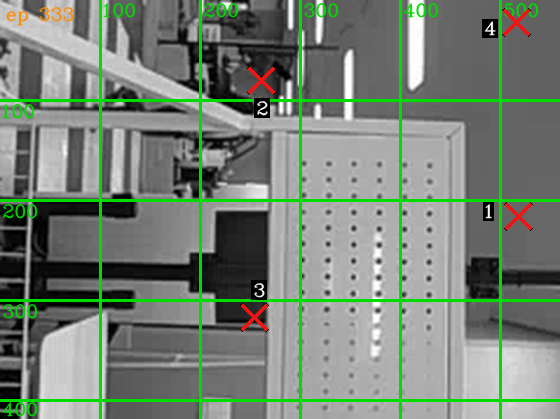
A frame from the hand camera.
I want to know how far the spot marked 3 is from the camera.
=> Approx. 4.9 ft
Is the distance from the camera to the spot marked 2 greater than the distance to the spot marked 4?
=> Yes
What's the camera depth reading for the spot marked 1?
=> Approx. 9.1 ft
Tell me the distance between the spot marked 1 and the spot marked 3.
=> Approx. 5.9 ft
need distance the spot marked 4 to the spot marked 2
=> Approx. 17.6 ft
